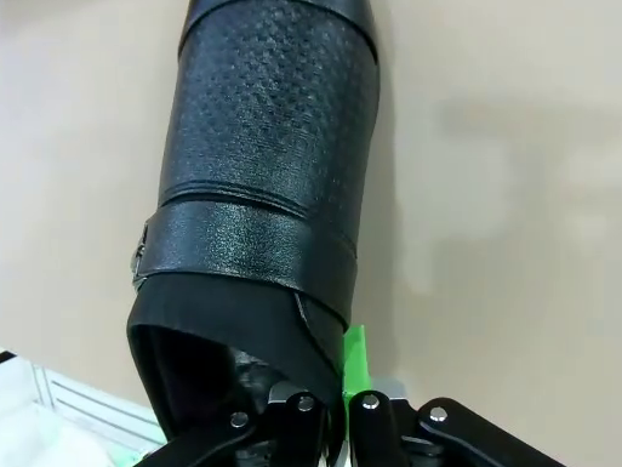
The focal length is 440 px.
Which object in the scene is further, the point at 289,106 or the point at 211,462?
the point at 289,106

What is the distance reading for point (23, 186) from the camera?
0.904 feet

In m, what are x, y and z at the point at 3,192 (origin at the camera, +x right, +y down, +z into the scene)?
(-0.244, -0.032, 0.288)

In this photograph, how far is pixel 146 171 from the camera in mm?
231

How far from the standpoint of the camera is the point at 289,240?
0.384ft

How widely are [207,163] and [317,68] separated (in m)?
0.043

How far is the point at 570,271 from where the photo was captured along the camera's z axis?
16.7 centimetres

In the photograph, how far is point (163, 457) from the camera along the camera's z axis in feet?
0.277

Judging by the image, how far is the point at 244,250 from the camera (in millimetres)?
113

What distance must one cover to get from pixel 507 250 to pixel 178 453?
0.149 metres

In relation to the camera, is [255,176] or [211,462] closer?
[211,462]

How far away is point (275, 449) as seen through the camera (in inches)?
3.50

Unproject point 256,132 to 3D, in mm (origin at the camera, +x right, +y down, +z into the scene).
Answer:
(-15, -28, 120)

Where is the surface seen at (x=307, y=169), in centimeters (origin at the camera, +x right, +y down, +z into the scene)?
(-0.1, -1.8, 12.3)

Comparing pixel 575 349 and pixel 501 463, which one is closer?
pixel 501 463

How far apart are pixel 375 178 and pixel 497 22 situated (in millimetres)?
87

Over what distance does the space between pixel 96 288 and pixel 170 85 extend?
139 millimetres

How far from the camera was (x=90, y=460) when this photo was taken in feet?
1.565

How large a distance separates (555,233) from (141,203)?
211 millimetres

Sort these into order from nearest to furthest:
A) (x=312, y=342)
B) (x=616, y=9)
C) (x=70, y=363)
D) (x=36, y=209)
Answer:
(x=312, y=342) → (x=616, y=9) → (x=36, y=209) → (x=70, y=363)

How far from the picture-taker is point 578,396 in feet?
0.570

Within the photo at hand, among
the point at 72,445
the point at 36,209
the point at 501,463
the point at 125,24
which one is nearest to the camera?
the point at 501,463

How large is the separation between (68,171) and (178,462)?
231 mm
